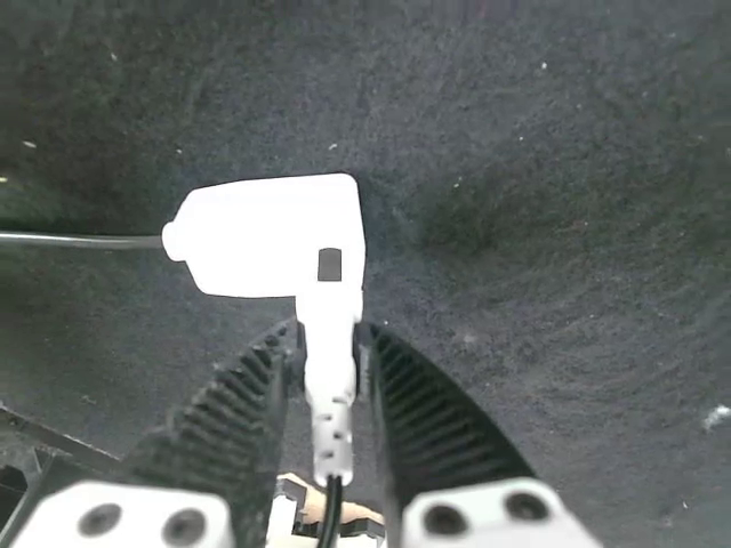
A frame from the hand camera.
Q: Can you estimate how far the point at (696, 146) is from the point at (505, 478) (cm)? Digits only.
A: 10.2
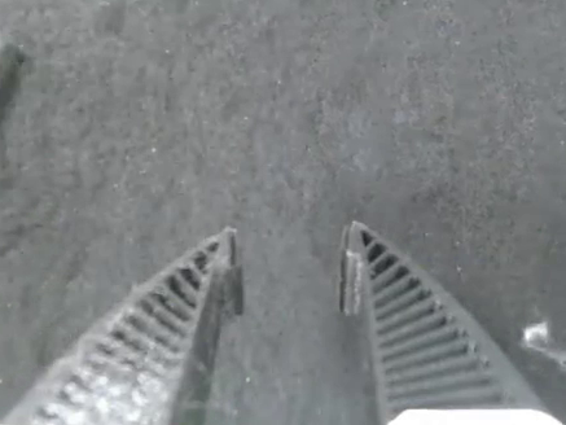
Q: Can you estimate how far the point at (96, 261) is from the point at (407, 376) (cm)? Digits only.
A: 10.0
